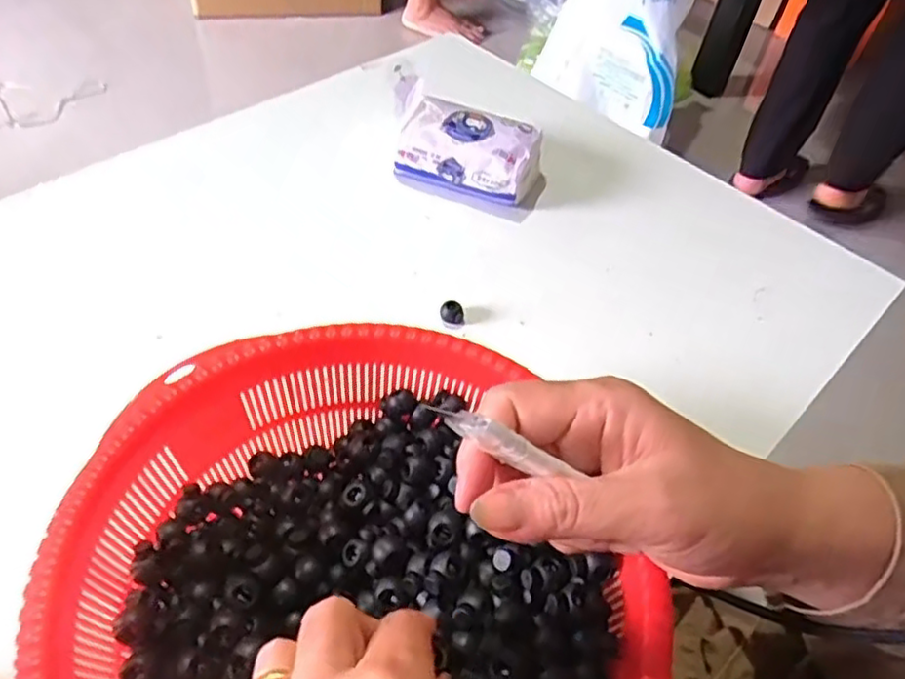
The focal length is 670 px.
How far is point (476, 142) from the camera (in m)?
0.522
